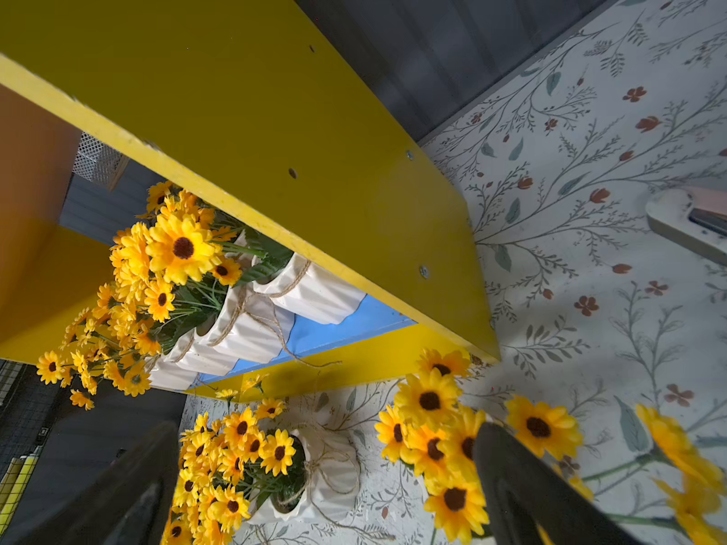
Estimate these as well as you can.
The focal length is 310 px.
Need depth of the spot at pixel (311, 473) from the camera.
It's 12.7 in away.

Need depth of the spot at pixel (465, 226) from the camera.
It's 15.3 in away.

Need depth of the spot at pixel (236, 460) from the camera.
It's 12.1 in away.

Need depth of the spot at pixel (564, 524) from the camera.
It's 2.7 in away.

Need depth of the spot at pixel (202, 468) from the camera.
It's 13.0 in away.

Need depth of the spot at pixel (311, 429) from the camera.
It's 14.8 in away.

